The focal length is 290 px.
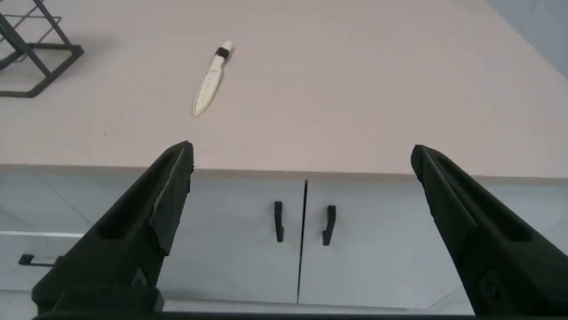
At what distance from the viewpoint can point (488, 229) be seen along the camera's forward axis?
0.268 ft

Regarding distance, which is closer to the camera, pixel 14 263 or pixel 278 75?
pixel 278 75

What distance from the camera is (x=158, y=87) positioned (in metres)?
0.460

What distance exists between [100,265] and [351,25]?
638 millimetres

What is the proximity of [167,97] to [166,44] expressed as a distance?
16.9 centimetres

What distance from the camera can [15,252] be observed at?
0.643 meters

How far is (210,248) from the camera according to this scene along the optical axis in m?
0.582

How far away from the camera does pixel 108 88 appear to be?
0.460 m

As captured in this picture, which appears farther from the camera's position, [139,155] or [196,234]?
[196,234]

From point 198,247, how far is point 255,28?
18.08 inches

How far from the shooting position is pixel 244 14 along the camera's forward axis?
2.076ft

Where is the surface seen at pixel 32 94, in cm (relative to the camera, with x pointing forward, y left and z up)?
(44.5, 38.6, 10.3)

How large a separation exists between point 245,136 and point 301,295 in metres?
0.593

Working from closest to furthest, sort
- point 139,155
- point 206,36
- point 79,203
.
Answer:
point 139,155, point 79,203, point 206,36

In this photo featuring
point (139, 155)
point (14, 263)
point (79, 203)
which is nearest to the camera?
point (139, 155)

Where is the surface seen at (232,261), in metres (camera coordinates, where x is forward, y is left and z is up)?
(0.638, 0.108, -0.221)

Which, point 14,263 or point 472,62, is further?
point 14,263

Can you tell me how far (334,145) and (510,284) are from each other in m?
0.307

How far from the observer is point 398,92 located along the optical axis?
0.445 meters

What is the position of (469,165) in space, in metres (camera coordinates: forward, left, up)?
(0.350, -0.227, -0.006)

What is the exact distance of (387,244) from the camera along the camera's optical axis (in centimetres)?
52.8

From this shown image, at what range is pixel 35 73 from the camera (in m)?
0.484

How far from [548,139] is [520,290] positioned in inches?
16.84
